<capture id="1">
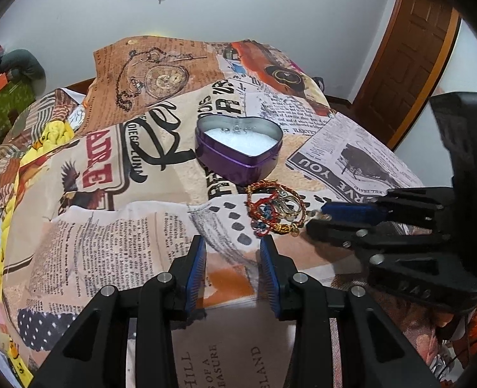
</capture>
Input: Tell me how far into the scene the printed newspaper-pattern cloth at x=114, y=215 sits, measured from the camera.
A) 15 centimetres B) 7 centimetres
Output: A)
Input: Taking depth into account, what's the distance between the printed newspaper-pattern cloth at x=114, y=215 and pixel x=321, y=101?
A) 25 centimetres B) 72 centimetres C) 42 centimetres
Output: B)
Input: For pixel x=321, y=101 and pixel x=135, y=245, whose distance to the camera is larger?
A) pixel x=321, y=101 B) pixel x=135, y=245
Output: A)
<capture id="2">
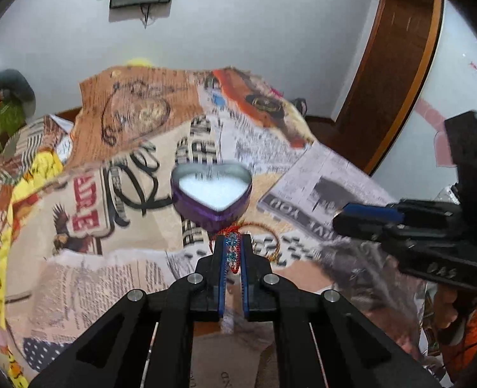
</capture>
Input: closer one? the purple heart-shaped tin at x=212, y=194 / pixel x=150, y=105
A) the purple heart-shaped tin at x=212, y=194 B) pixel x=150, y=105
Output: A)
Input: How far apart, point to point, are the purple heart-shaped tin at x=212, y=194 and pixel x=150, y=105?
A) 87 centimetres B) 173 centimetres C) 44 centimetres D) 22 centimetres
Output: C)
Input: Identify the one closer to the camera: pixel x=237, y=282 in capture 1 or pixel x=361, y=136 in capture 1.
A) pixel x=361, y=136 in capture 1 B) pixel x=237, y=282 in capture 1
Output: B)
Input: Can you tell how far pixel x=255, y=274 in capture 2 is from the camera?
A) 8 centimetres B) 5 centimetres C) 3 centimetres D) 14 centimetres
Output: A)
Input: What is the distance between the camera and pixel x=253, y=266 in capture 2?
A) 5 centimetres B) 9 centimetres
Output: B)
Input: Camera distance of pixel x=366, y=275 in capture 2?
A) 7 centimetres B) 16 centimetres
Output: B)
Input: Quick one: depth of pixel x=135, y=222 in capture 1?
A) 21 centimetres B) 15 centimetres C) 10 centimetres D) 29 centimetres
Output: B)
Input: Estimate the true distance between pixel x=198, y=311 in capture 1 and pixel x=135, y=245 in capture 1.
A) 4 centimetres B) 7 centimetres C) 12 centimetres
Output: B)
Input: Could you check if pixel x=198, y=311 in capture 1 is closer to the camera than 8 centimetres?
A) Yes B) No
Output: B)
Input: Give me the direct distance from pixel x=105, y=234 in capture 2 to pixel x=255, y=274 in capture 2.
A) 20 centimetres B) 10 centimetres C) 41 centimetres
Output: A)
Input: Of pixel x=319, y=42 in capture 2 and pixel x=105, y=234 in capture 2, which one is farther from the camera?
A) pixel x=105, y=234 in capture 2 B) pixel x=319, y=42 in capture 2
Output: B)
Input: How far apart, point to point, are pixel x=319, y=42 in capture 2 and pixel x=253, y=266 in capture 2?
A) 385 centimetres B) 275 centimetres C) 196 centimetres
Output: C)
